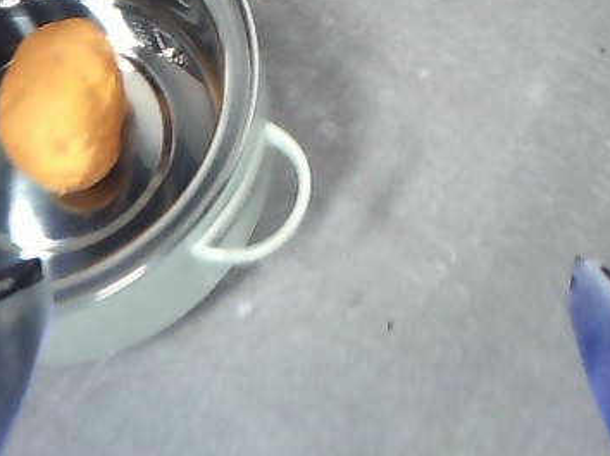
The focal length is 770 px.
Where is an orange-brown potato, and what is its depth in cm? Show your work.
Location: (62, 105)
Endpoints: (62, 21), (62, 193)
Apparent size = 193 - 21 = 172 px
Actual size ~ 9.1 cm
Distance from the camera = focal length * actual size / apparent size = 770 * 9.1 / 172 = 40.7 cm
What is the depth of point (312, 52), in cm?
52.3
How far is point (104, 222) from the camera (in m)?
0.45
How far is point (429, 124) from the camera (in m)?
0.51
